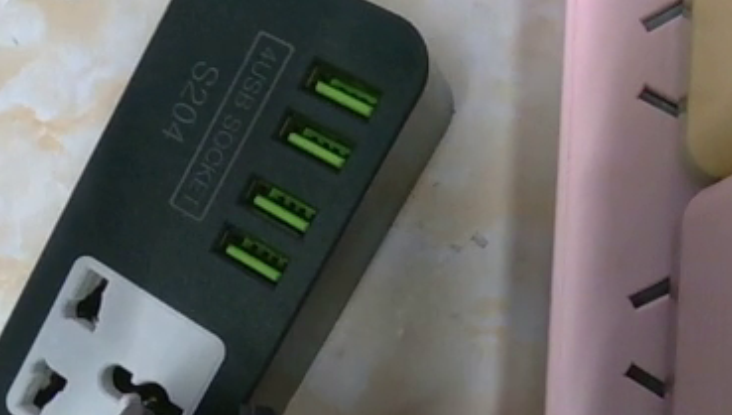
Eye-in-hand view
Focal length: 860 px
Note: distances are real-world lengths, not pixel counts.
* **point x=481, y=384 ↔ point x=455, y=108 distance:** 0.053 meters
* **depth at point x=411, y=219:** 0.172 meters
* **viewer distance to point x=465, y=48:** 0.174 meters
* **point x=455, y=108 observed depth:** 0.173 meters
